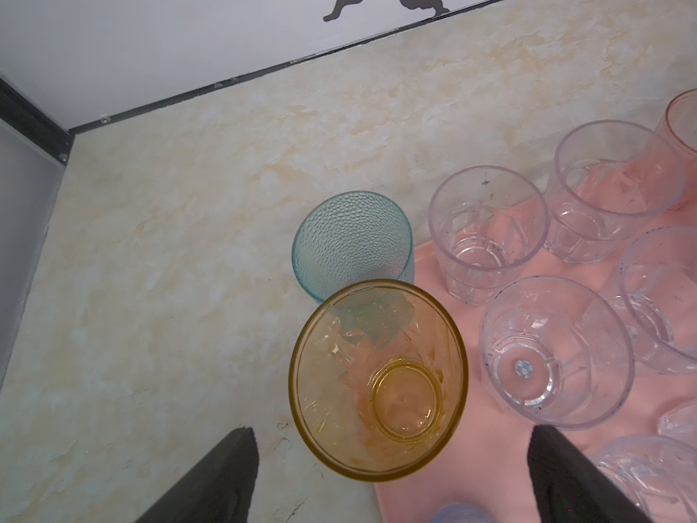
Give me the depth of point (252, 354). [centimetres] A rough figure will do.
~33 centimetres

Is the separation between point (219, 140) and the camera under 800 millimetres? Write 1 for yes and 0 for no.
1

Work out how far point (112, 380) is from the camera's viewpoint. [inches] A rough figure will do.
~14 inches

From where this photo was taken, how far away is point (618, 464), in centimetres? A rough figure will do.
~21 centimetres

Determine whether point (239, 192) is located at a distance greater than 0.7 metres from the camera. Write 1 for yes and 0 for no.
0

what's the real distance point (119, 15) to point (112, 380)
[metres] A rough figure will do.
~0.44 metres

